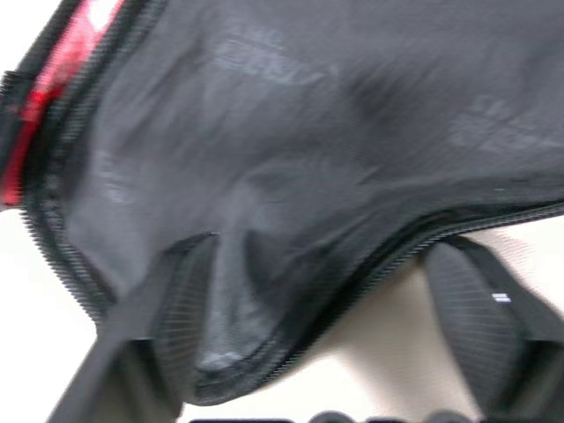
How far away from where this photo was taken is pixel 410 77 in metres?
0.107

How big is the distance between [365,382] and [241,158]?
0.083 meters

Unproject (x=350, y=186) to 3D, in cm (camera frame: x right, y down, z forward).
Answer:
(2.3, -0.8, 11.0)

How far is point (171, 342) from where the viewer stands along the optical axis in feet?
0.221

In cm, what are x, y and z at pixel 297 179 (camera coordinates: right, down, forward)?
(0.7, -1.1, 11.5)

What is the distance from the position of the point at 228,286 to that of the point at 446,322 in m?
0.066

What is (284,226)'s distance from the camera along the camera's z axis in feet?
0.373

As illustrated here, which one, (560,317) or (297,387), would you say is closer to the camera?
(560,317)

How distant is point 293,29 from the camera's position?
117 millimetres

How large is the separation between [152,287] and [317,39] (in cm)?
9.3

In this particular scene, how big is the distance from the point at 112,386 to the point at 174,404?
0.058 ft

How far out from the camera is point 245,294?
11.5 cm

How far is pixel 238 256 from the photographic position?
119 millimetres

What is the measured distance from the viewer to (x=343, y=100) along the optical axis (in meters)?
0.111

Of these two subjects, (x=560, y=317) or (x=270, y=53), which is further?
(x=270, y=53)

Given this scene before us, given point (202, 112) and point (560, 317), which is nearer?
point (560, 317)

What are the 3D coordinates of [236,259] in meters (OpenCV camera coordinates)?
(-0.014, 0.016, 0.119)

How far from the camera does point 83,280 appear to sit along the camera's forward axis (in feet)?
0.433

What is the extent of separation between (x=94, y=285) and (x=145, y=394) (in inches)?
3.17

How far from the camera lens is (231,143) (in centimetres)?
12.2
